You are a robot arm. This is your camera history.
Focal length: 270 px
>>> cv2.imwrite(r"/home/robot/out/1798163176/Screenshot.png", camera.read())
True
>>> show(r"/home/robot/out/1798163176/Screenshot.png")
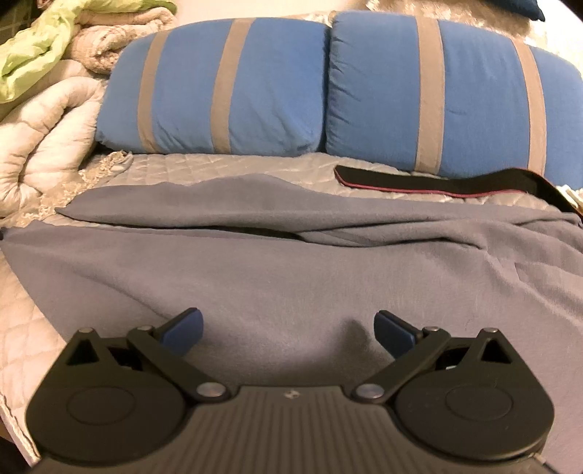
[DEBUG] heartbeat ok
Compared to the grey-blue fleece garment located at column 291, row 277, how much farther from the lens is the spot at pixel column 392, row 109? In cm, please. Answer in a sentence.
The spot at pixel column 392, row 109 is farther by 18.8 centimetres.
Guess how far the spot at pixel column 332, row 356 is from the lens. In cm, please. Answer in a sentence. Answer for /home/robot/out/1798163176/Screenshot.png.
The depth is 14.3 centimetres.
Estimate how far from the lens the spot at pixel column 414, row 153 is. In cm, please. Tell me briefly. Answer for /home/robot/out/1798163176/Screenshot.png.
Looks like 40.4 centimetres.
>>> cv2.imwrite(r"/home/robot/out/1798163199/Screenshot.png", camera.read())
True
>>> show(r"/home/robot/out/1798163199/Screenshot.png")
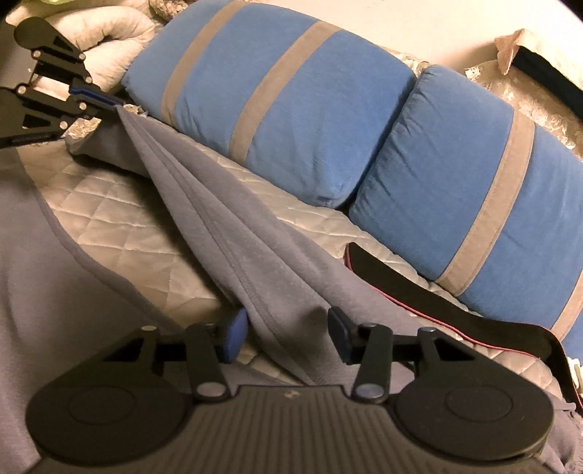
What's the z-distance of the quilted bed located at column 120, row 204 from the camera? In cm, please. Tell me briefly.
24.5 centimetres or so.
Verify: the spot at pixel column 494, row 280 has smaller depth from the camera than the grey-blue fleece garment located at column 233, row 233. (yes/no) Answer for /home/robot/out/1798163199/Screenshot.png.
No
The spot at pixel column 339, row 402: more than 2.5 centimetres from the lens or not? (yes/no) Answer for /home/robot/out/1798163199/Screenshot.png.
Yes
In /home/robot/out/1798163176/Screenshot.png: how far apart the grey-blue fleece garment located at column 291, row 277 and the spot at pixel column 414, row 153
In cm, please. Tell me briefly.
Best guess: 34.1 centimetres.
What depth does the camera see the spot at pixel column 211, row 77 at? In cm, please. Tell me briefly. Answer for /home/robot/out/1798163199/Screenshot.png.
Roughly 41.1 centimetres from the viewpoint.
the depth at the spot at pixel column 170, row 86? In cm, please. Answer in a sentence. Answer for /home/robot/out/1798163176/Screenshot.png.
I'd say 47.5 centimetres.
